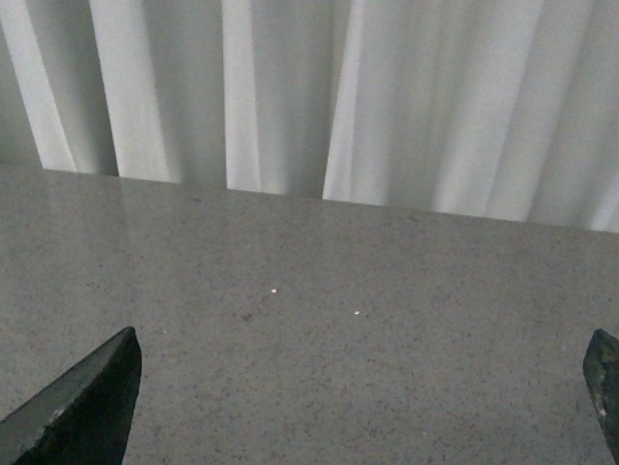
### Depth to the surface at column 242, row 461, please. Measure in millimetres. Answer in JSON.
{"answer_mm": 368}

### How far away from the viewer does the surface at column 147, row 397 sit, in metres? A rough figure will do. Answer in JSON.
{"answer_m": 0.41}

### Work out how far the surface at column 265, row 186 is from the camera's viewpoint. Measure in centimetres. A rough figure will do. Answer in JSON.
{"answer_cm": 71}

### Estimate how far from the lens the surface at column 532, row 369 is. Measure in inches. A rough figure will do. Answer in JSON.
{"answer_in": 18}

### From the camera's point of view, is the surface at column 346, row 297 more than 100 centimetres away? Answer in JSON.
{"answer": false}

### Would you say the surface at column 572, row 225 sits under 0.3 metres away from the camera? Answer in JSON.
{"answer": false}

